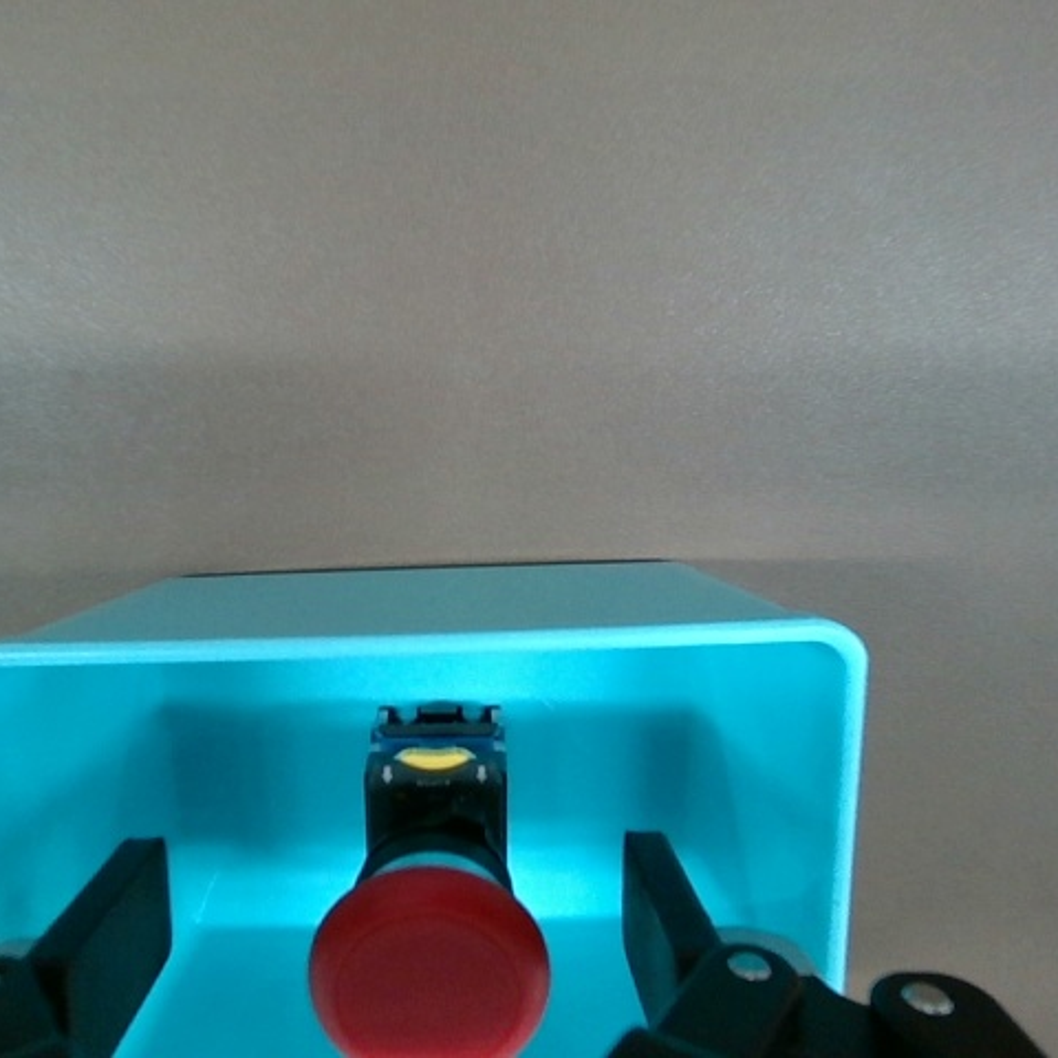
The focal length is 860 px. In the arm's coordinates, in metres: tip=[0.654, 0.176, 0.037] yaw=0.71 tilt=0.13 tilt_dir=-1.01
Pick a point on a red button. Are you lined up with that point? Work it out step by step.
Red button: at (428, 973)
Where the gripper would land: (398, 861)
Gap right in the picture ≈ 0.008 m
Gap up in the picture ≈ 0.003 m
Picture right, in the arm's axes = (cos(yaw), sin(yaw)) = (cos(0.71), sin(0.71)) = (0.758, 0.652)
Picture up, in the arm's axes = (-sin(yaw), cos(yaw)) = (-0.652, 0.758)
Move = gap right × picture right + gap up × picture up = 0.008 × (0.758, 0.652) + 0.003 × (-0.652, 0.758) = (0.004, 0.007) m
Goal = tip + move = (0.654, 0.176) + (0.004, 0.007) = (0.658, 0.183) m
Length of the move = √(0.004² + 0.007²) = 0.008 m
Lined up (within 0.02 m)? 0.008 < 0.02, so yes
